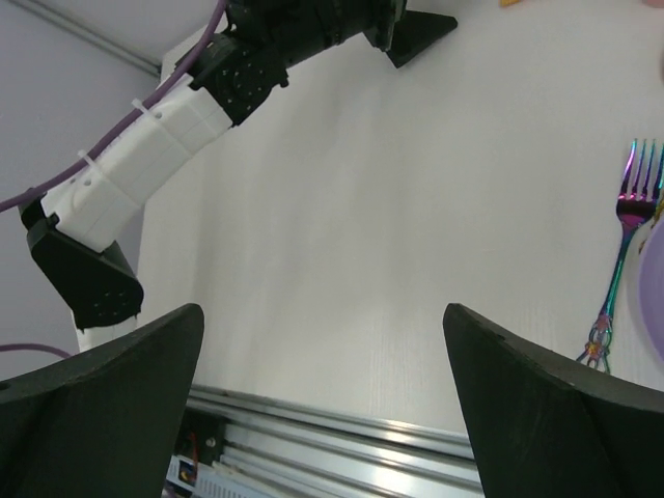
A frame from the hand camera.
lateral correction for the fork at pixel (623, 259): right
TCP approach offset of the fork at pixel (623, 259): 123 mm
